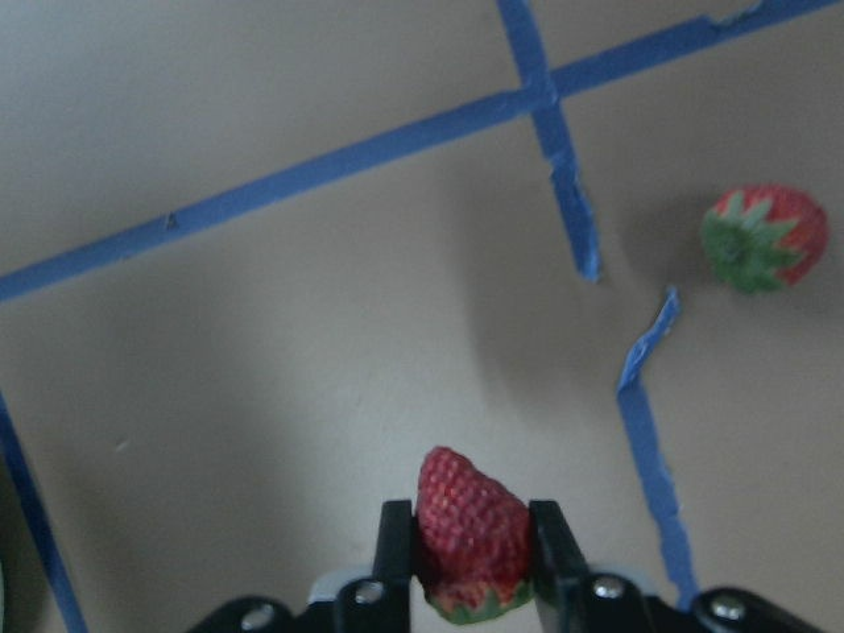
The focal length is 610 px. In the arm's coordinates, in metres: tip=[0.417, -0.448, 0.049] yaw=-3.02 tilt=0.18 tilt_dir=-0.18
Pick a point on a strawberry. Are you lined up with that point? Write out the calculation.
Strawberry: at (471, 529)
Spot straight below the gripper: (470, 539)
Error right in the image ≈ 0.003 m
Error up in the image ≈ 0.011 m
Image right, in the arm's axes = (cos(yaw), sin(yaw)) = (cos(-3.02), sin(-3.02)) = (-0.993, -0.121)
Image up, in the arm's axes = (-sin(yaw), cos(yaw)) = (0.121, -0.993)
Move = error right · image right + error up · image up = 0.003 · (-0.993, -0.121) + 0.011 · (0.121, -0.993) = (-0.002, -0.011) m
Goal = tip + move = (0.417, -0.448) + (-0.002, -0.011) = (0.415, -0.459) m
Length of the move = √((-0.002)² + (-0.011)²) = 0.011 m
Lined up (within 0.02 m)? 0.011 < 0.02, so yes
